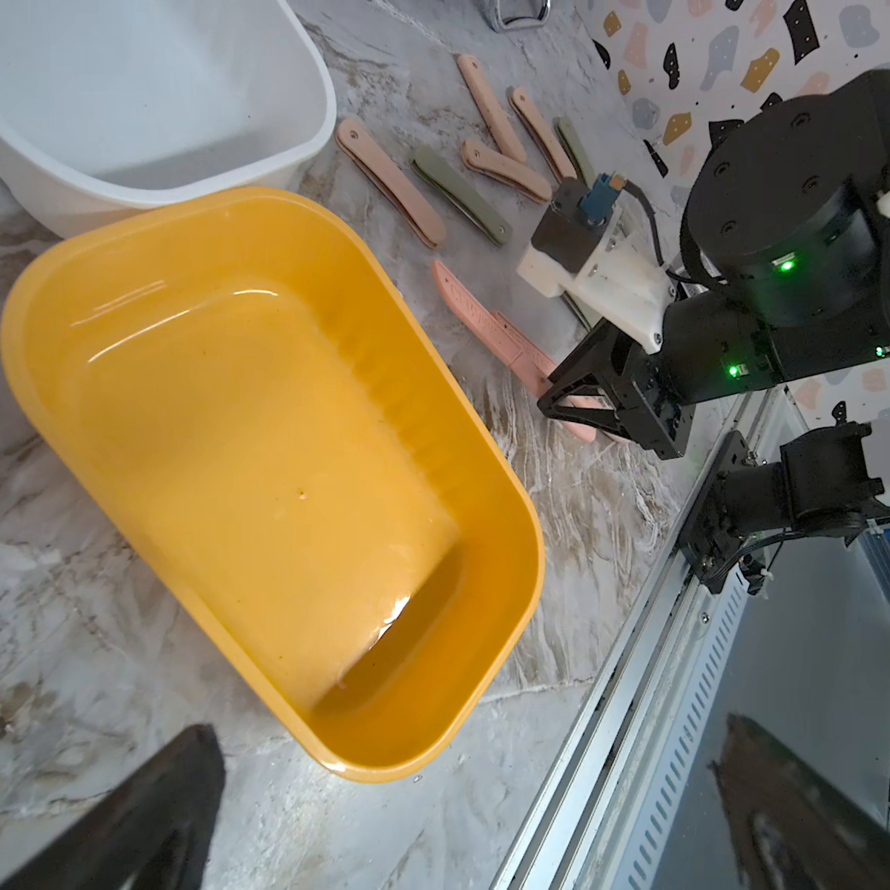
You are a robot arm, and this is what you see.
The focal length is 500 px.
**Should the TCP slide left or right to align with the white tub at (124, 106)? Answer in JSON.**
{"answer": "left"}

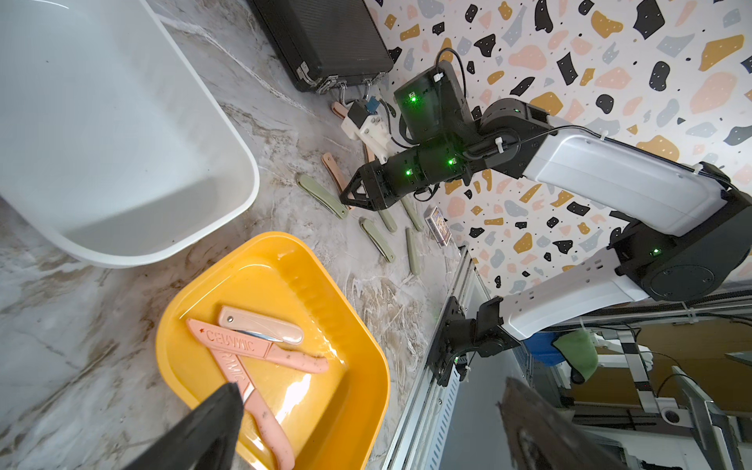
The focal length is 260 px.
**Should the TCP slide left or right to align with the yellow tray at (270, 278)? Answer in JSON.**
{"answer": "left"}

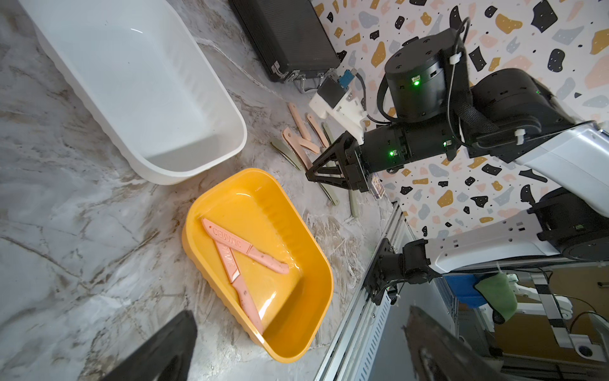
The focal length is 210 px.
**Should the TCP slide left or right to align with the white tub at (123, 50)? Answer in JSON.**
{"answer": "left"}

